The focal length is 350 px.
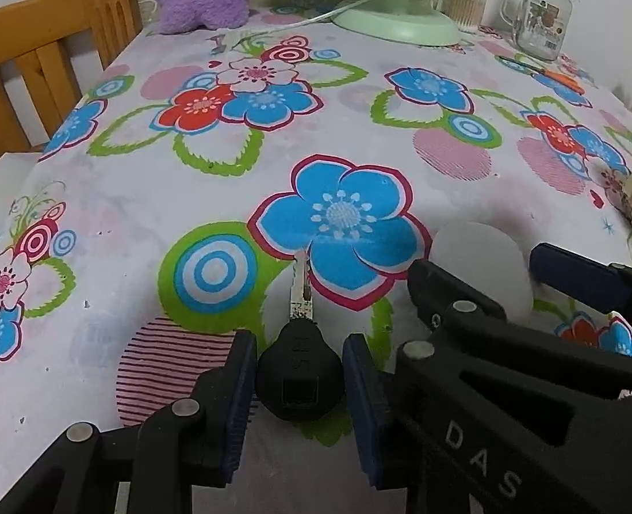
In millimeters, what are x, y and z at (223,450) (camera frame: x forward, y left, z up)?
(69, 20, -44)

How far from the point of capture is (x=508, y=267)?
0.13 metres

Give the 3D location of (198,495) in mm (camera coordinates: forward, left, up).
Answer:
(94, 38, -80)

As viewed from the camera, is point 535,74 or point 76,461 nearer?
point 76,461

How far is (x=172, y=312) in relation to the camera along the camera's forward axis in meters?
0.14

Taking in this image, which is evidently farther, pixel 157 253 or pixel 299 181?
pixel 299 181

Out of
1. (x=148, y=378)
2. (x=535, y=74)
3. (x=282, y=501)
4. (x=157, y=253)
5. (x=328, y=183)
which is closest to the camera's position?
(x=282, y=501)

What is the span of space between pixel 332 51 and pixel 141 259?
27.5cm

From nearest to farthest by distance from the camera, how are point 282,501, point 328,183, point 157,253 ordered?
1. point 282,501
2. point 157,253
3. point 328,183

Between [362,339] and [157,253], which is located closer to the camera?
[362,339]

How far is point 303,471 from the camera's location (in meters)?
0.10

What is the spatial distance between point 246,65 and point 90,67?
14.48 inches

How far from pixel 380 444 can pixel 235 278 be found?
0.10 meters

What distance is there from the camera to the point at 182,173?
0.19 m

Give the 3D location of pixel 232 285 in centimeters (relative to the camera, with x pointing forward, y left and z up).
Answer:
(14.5, 3.5, -1.2)

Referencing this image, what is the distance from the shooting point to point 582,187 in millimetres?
201

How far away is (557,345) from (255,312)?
10.7 centimetres

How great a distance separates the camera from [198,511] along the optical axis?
0.09 m

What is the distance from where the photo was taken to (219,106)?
0.761 feet

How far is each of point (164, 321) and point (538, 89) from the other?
0.41 m

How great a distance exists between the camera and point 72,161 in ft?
0.64

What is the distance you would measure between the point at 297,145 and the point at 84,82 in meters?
0.50

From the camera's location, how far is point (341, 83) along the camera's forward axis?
0.851 ft
